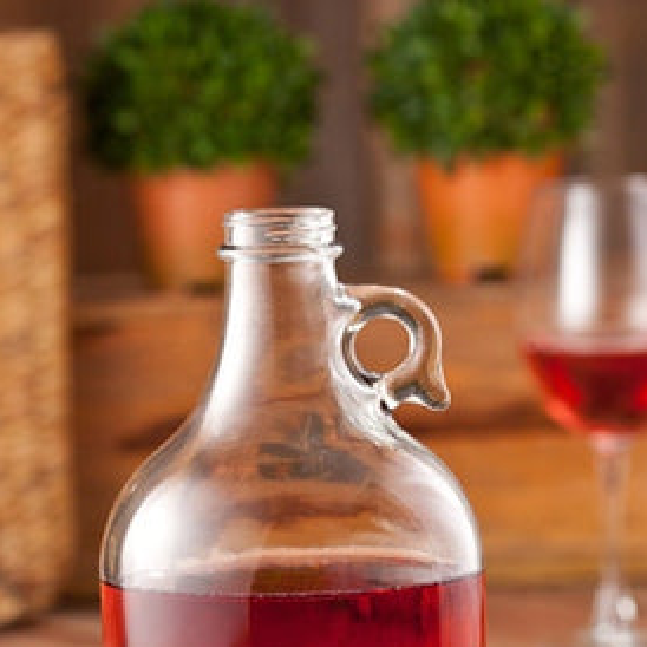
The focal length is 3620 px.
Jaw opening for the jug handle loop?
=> 0.1 ft
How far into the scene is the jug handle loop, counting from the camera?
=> 3.8 ft
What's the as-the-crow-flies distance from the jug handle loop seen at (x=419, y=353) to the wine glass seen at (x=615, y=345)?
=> 1.8 ft
